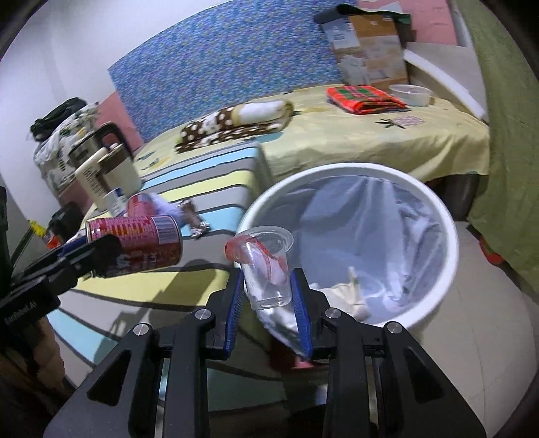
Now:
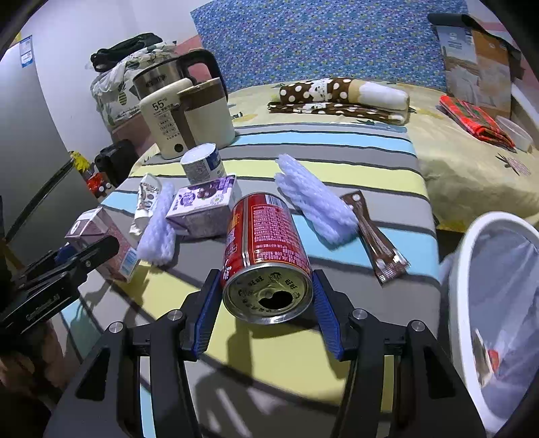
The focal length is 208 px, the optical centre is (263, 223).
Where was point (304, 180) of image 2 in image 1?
[159, 201]
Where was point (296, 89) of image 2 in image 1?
[193, 129]
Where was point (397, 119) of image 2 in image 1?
[274, 127]
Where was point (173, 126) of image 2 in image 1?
[99, 187]
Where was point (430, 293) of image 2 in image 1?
[221, 237]
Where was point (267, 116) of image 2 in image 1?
[175, 157]
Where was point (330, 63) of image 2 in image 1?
[231, 91]
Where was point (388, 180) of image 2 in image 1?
[220, 182]
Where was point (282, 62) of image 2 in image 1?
[189, 101]
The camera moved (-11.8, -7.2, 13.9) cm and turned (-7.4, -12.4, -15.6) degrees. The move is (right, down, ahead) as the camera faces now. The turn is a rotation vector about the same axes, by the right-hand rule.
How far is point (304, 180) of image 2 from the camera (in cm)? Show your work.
Match in image 1: (159, 201)
Lens distortion: too large to triangulate
Depth ≈ 18.6 cm
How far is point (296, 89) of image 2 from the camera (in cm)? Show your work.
Match in image 1: (193, 129)
Lens distortion: too large to triangulate
Depth ≈ 61.3 cm
